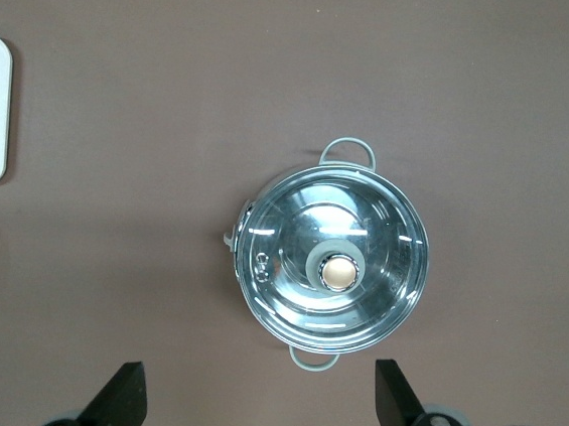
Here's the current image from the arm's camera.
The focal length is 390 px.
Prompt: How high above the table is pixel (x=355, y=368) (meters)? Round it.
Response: 0.00 metres

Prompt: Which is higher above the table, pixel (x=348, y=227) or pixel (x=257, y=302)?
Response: pixel (x=257, y=302)

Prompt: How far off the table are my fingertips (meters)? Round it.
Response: 0.45 metres

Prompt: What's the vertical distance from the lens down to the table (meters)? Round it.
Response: 0.61 metres

